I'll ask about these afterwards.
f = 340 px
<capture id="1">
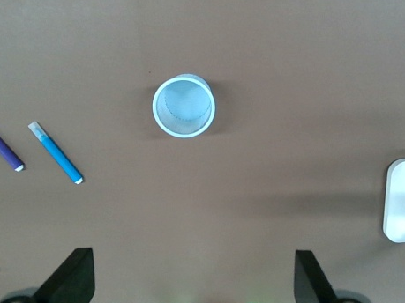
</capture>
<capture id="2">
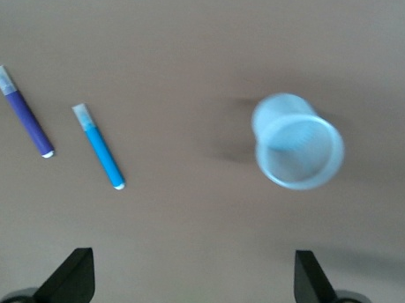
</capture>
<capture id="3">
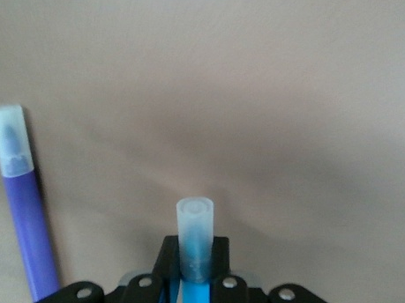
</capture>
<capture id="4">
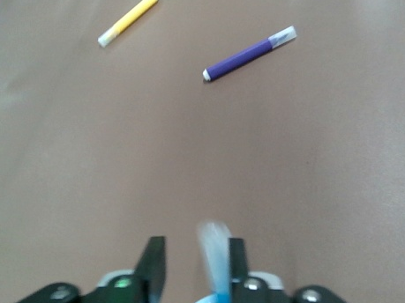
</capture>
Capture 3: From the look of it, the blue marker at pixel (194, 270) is 15 centimetres from the camera.
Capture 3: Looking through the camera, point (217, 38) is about 17 centimetres away.
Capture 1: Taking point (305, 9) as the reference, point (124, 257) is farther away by 16 centimetres.
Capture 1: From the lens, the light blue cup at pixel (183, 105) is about 58 centimetres away.
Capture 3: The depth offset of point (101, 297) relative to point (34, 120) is -7 centimetres.
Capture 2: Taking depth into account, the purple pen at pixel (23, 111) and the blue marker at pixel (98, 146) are 10 centimetres apart.
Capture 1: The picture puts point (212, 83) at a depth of 58 centimetres.
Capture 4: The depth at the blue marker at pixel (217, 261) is 22 centimetres.
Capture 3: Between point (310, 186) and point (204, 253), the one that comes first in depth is point (204, 253).
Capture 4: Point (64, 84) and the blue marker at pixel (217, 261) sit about 44 centimetres from each other.
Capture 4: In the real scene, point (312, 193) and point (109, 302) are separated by 25 centimetres, point to point.
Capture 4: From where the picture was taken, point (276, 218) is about 32 centimetres away.
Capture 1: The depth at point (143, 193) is 64 centimetres.
